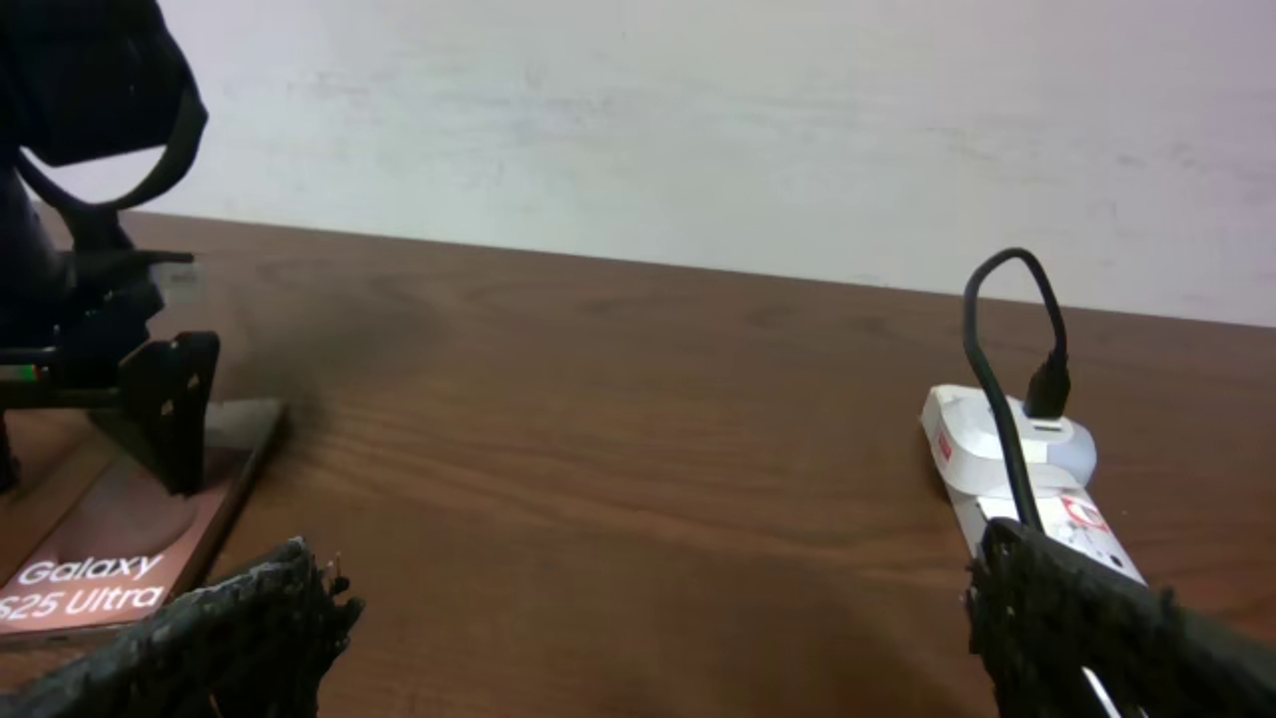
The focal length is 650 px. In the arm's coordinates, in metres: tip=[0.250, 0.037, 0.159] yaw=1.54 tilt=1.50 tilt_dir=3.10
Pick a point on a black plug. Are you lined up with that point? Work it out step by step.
Black plug: pixel (1051, 385)
Spot straight below the gripper: below the image
Offset right in the image ≈ 0.216 m
Offset up in the image ≈ 0.216 m
Image right, in the arm's axes = (cos(yaw), sin(yaw)) = (cos(1.54), sin(1.54)) = (0.031, 1.000)
Image up, in the arm's axes = (-sin(yaw), cos(yaw)) = (-1.000, 0.031)
Move = offset right × image right + offset up × image up = 0.216 × (0.031, 1.000) + 0.216 × (-1.000, 0.031) = (-0.209, 0.223) m
Target = tip + move = (0.250, 0.037) + (-0.209, 0.223) = (0.041, 0.260) m
Length of the move = √((-0.209)² + 0.223²) = 0.306 m
Lined up (within 0.02 m)? 0.306 ≥ 0.02, so no
